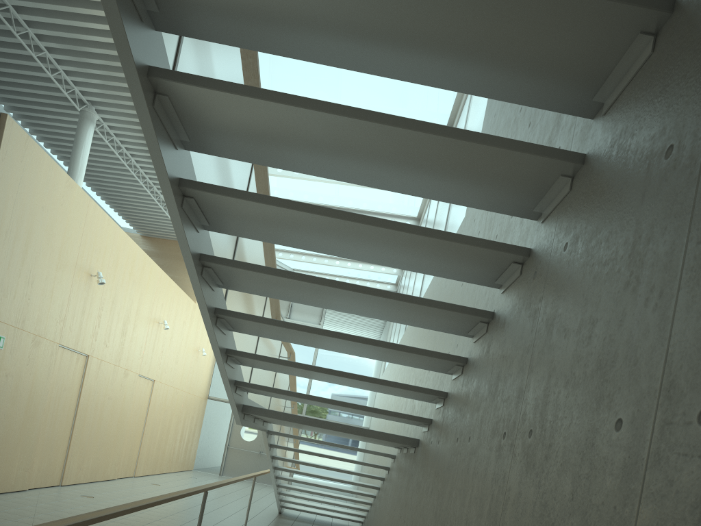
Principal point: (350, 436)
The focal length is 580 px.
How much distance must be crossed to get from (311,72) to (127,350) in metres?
5.48

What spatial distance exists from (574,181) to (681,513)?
57.2 inches

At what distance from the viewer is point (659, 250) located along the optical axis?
132 centimetres

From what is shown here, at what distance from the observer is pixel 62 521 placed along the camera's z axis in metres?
2.33

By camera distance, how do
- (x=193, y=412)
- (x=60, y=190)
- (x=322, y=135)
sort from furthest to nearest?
(x=193, y=412) → (x=60, y=190) → (x=322, y=135)

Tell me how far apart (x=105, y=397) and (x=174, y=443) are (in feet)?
14.9

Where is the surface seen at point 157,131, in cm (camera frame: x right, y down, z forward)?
(-71, -112, 213)

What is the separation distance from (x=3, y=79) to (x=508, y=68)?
8.27m

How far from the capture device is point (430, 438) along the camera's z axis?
426 cm

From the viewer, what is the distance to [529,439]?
198 centimetres

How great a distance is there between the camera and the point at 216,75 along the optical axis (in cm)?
272

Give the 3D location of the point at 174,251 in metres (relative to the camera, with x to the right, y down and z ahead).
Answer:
(-4.17, -4.42, 13.80)

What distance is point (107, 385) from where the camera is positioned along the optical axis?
32.0 feet

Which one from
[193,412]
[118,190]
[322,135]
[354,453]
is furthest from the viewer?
[354,453]

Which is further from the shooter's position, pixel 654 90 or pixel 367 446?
pixel 367 446

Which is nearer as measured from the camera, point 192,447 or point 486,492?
point 486,492

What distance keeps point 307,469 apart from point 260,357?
12.9 metres

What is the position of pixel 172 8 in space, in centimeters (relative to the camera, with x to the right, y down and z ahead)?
(-57, -136, 185)

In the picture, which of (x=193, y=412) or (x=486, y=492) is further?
(x=193, y=412)

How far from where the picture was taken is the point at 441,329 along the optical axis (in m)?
3.35

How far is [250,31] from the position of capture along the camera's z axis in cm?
188

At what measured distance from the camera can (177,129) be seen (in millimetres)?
2280

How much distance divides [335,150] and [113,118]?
7750 millimetres
